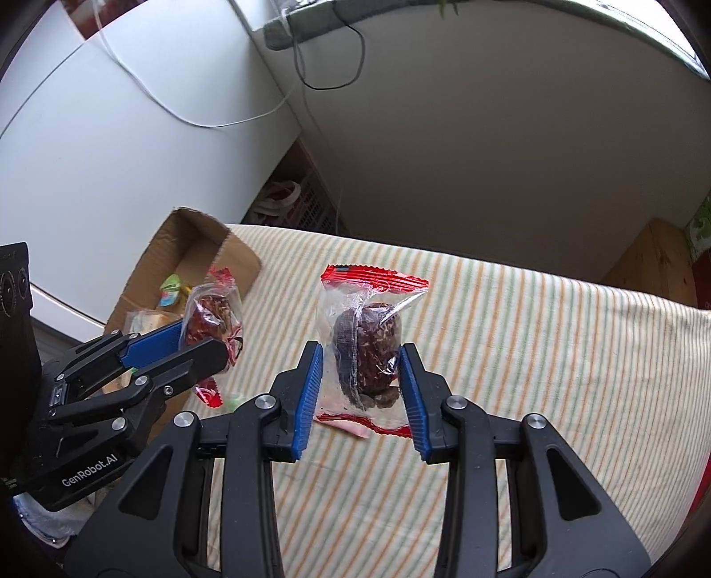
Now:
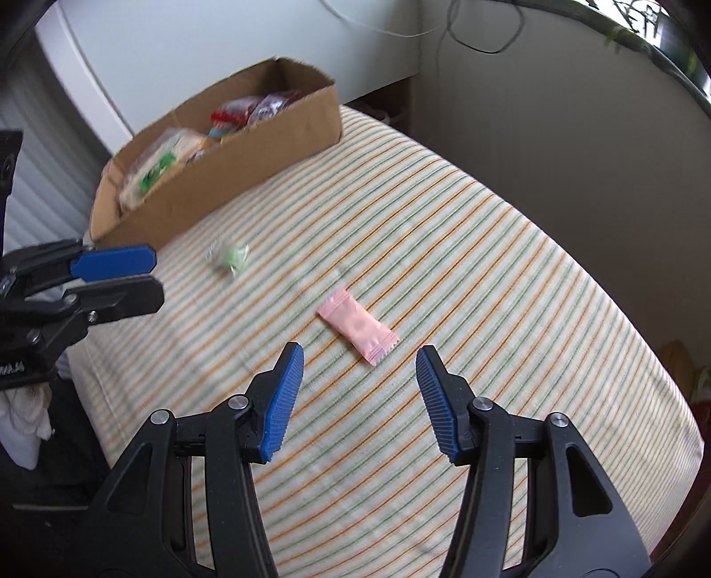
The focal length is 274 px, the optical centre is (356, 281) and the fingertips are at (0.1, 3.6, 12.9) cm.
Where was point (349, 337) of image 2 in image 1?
[341, 426]
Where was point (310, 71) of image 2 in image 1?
[209, 219]
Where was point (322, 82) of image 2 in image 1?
[223, 231]
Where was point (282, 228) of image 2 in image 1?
[258, 366]
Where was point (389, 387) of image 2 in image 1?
[386, 446]
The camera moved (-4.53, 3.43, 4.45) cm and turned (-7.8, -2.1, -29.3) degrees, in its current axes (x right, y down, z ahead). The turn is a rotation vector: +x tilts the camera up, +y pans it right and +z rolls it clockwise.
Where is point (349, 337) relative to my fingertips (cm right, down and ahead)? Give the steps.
Match in image 1: (341, 426)
Lens distortion: too large to triangulate
Estimated depth ≈ 15.2 cm
Right of the camera = (x - centre x) * depth / focal length = (349 - 356) * 15.2 / 274 = -0.4 cm
Down from the camera = (y - centre y) * depth / focal length = (337 - 281) * 15.2 / 274 = 3.1 cm
Offset = (right, down, depth) - fingertips = (-0.4, 3.1, 15.2) - (0.1, 3.6, 12.9) = (-0.5, -0.5, 2.3) cm
Would closing now pinch that exact spot? no
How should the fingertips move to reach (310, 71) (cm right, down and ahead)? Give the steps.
Match in image 1: (209, 219)
Lens distortion: too large to triangulate
Estimated depth ≈ 20.8 cm
Right of the camera ≈ -4.5 cm
Down from the camera ≈ -20.6 cm
Offset = (right, down, depth) - fingertips = (-4.5, -20.6, 20.8) - (0.1, 3.6, 12.9) = (-4.6, -24.2, 7.9) cm
Would closing now pinch that exact spot? no
